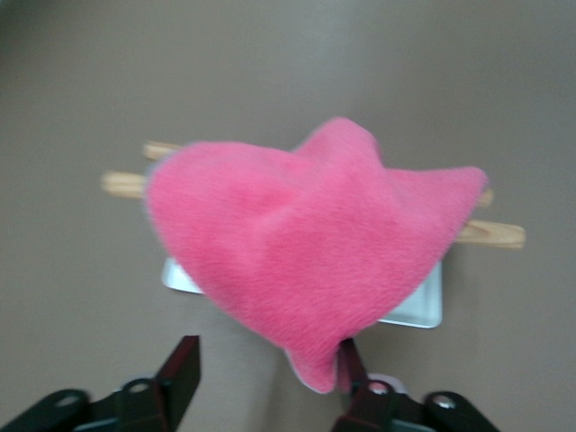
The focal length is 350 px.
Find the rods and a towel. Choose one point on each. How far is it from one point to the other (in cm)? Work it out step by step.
Rods: pixel (491, 237), depth ≈ 19.0 cm
Towel: pixel (306, 235), depth ≈ 15.2 cm
Gap in the image plane ≈ 10.3 cm
Depth gap = 19.0 - 15.2 = 3.8 cm
Total distance = √(gap in the image plane² + depth gap²) = √(10.3² + 3.8²) = 11.0 cm
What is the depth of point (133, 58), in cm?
41.1
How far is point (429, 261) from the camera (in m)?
0.15
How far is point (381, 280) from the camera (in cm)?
14.9
